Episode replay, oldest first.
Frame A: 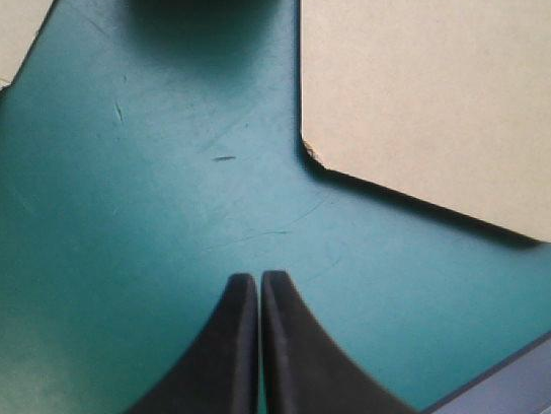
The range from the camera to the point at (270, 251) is 21 cm.
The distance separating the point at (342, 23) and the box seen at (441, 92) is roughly 6 cm.
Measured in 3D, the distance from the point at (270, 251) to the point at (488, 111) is 12 cm.
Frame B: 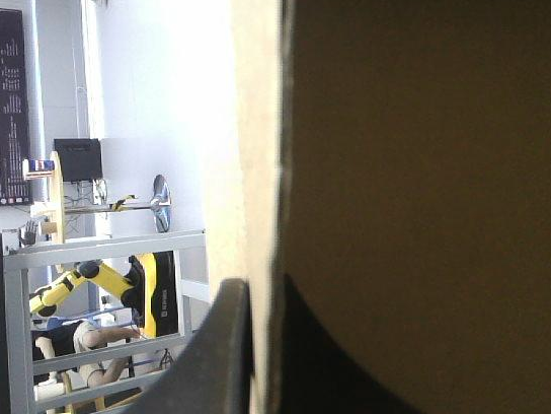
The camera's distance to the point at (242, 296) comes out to 10 cm.
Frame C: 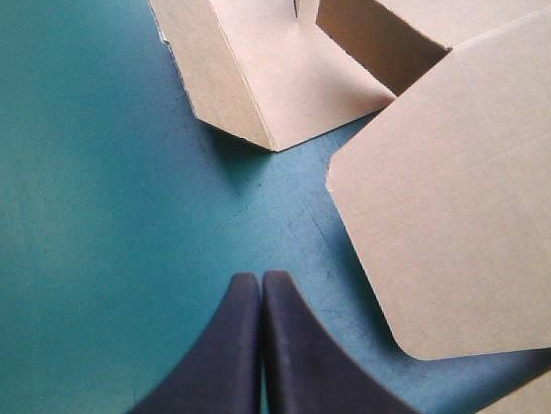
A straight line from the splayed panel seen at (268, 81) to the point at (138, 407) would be 36 cm long.
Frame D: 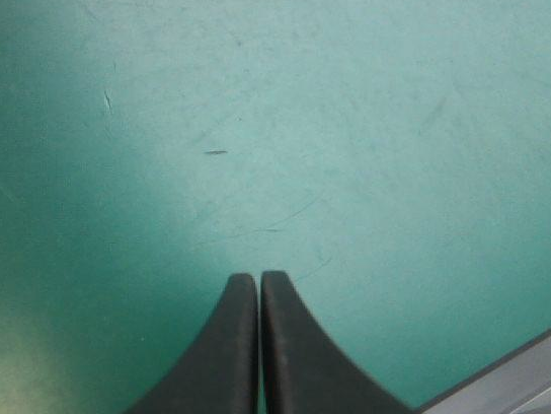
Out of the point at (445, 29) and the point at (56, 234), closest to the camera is the point at (56, 234).
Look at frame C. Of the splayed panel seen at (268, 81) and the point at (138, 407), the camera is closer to the point at (138, 407).
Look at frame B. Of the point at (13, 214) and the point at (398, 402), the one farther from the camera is the point at (13, 214).
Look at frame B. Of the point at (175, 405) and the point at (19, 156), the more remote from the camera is the point at (19, 156).
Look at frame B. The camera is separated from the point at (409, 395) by 14 cm.
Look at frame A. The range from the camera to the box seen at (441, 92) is 23 cm.
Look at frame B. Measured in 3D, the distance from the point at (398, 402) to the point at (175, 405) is 3 cm.
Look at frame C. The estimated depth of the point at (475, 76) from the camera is 23 cm.
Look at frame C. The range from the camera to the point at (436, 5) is 41 cm.
